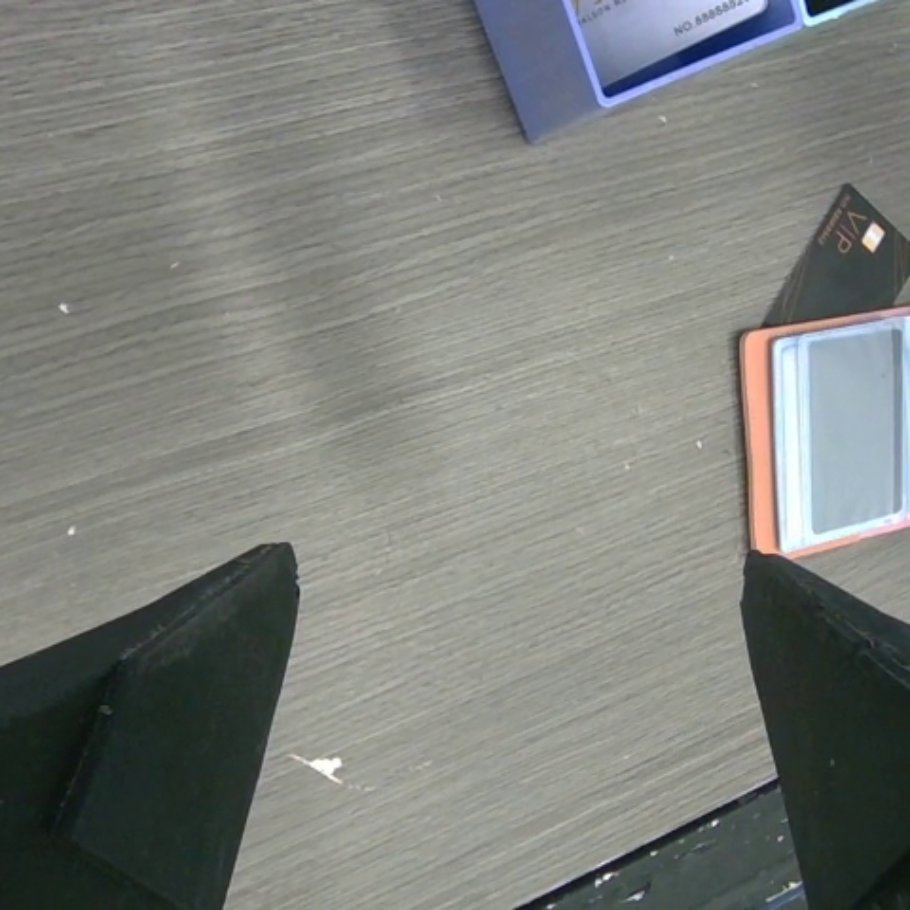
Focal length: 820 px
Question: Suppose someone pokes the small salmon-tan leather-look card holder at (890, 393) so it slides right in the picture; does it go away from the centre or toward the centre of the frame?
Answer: Away from the centre.

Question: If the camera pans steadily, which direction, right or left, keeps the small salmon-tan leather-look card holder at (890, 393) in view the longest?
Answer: Right.

